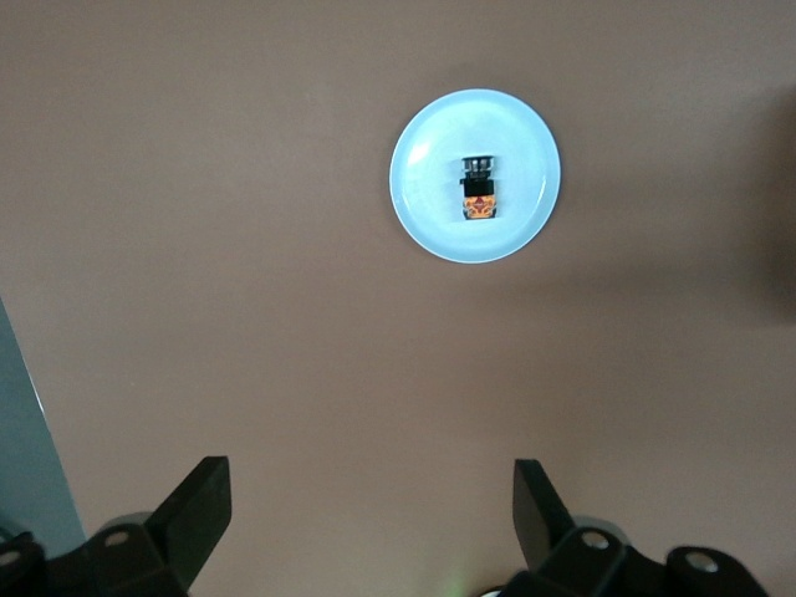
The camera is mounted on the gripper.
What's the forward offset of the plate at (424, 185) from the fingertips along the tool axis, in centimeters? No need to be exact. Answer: About 40 cm
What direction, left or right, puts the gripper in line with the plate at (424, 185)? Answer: Right
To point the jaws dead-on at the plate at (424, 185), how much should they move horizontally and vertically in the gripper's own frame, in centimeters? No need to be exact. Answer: Right 4 cm and up 16 cm
